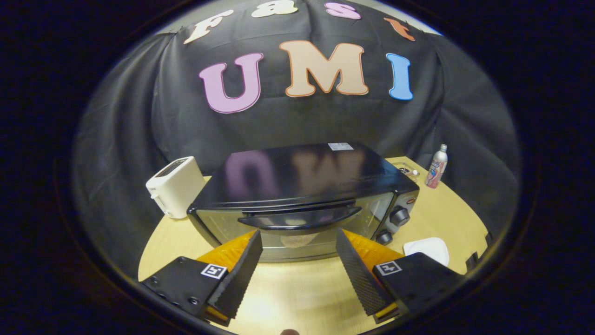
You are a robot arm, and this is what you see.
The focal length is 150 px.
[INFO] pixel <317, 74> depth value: 0.46 meters
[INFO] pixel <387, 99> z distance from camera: 0.53 meters
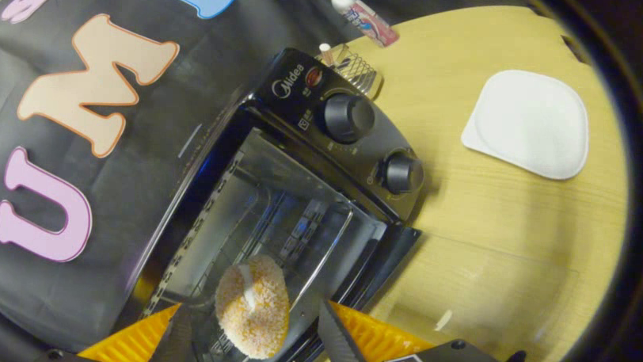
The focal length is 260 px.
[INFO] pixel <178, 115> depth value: 0.51 meters
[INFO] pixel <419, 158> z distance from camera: 0.27 meters
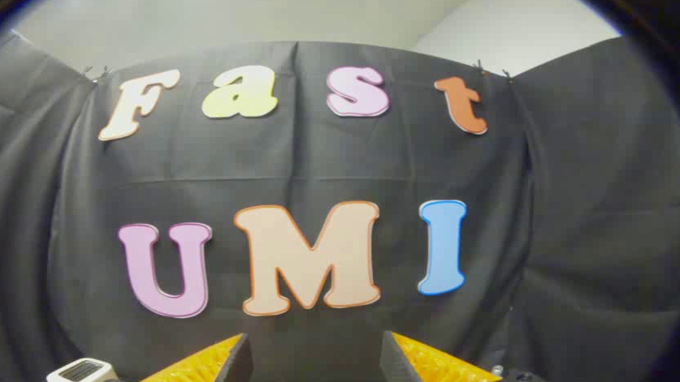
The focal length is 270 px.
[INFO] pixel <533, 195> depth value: 0.77 meters
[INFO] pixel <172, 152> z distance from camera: 0.62 meters
